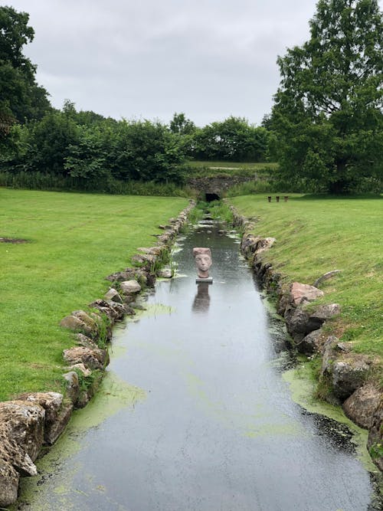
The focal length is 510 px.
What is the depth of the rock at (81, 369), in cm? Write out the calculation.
Endpoints: (71, 364), (91, 375)
Real size ~ 33.4 cm
Size in the image = sqrt((91 - 71)**2 + (375 - 364)**2) = 23 px
Distance from the camera = focal length * real size / size in the image = 510 * 33.4 / 23 = 740.6 cm
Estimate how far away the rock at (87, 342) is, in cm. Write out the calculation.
Endpoints: (76, 336), (98, 348)
Real size ~ 45.0 cm
Size in the image = sqrt((98 - 76)**2 + (348 - 336)**2) = 25 px
Distance from the camera = focal length * real size / size in the image = 510 * 45.0 / 25 = 918.0 cm
